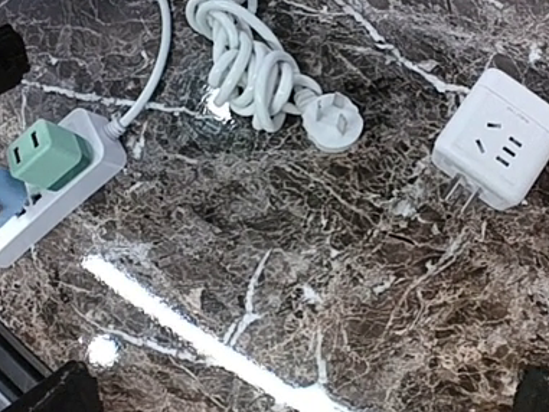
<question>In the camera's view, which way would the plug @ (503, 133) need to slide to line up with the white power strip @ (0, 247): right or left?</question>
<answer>left</answer>
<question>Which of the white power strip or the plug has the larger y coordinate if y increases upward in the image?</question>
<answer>the plug</answer>
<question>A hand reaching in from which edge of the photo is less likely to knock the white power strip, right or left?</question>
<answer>right</answer>
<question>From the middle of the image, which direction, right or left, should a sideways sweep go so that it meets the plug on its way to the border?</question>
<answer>right</answer>
